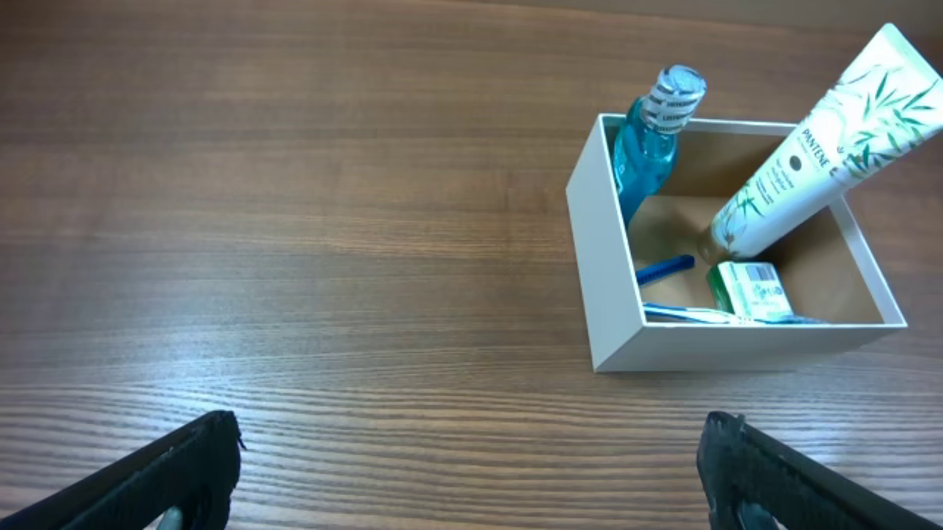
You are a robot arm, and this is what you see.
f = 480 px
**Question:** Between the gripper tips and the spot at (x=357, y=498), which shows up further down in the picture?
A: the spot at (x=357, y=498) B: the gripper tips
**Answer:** A

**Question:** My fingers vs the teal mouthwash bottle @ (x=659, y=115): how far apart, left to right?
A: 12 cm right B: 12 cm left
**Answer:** A

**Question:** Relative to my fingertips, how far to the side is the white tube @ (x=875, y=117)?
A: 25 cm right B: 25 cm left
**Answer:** A

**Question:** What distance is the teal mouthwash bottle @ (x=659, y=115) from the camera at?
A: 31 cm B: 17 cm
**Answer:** A

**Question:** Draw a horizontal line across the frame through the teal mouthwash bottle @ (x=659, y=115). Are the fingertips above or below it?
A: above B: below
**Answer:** B

